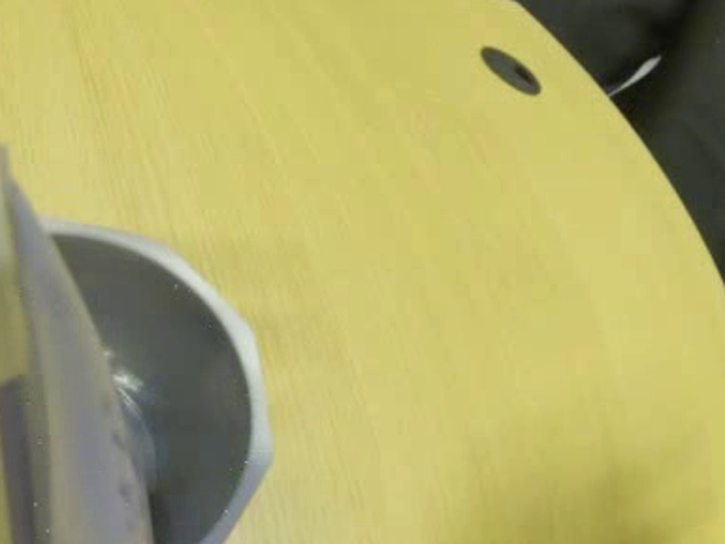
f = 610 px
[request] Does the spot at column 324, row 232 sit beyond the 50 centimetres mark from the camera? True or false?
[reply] false
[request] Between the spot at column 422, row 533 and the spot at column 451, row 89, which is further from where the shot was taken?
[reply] I think the spot at column 451, row 89.
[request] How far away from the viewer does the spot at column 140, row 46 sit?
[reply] Estimated at 30.1 centimetres.
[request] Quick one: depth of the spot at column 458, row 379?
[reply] Depth: 27.0 centimetres.
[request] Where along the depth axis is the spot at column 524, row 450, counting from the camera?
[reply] Estimated at 27.0 centimetres.
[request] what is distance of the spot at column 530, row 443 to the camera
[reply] Close to 27.3 centimetres.
